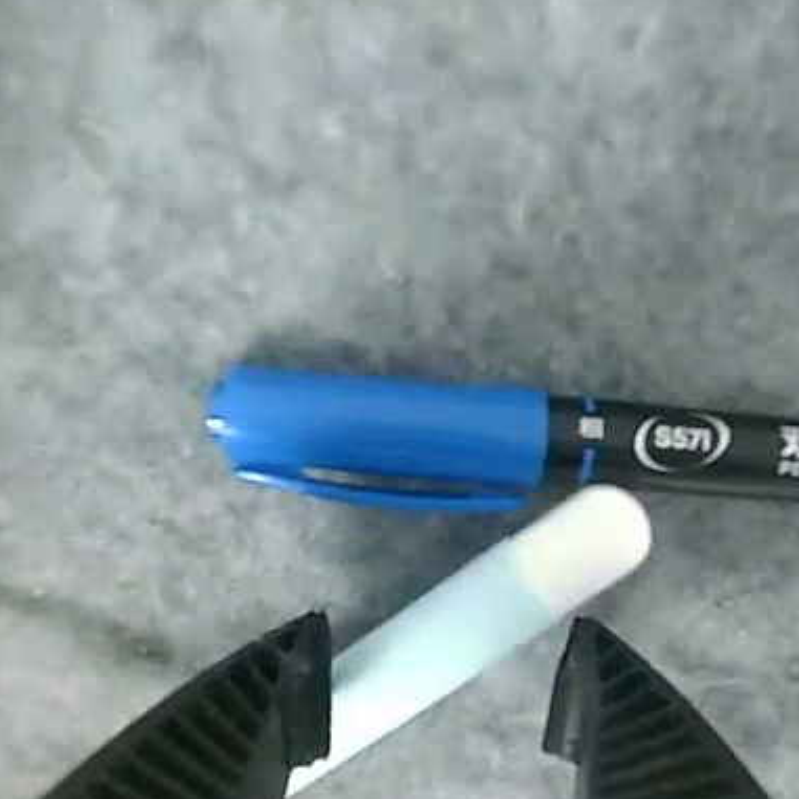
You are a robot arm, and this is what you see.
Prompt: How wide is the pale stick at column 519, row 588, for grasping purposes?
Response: roughly 1.3 cm

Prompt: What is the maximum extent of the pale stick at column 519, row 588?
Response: roughly 5.1 cm

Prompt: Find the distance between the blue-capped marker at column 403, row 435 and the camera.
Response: roughly 11.9 cm

